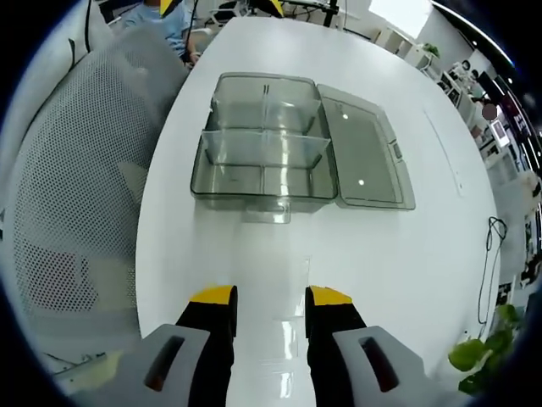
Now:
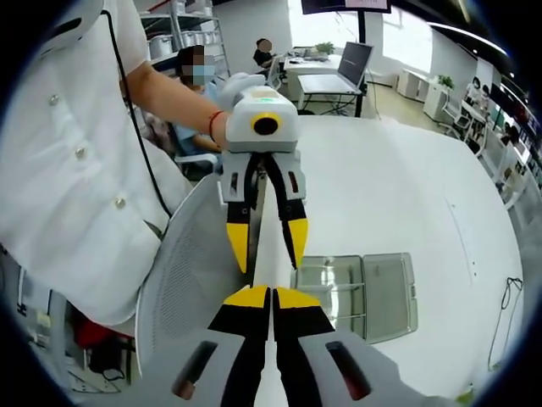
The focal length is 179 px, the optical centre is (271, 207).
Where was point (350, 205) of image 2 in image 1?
[303, 64]
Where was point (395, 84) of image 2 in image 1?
[374, 37]
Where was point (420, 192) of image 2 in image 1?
[390, 84]
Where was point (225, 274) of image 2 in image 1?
[132, 114]
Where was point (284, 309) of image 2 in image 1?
on the gripper
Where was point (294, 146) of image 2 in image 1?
out of view
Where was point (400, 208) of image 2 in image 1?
[365, 83]
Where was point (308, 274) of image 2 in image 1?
[239, 109]
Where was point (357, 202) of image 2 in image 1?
[312, 64]
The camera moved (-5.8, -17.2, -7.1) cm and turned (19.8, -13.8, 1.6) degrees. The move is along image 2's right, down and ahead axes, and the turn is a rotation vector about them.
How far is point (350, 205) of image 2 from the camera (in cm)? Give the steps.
Same point in image 1: (303, 64)
Lens distortion: too large to triangulate
Depth ≈ 39.1 cm
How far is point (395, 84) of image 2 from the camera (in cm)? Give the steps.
Same point in image 1: (374, 37)
Lens distortion: too large to triangulate
Depth ≈ 302.9 cm
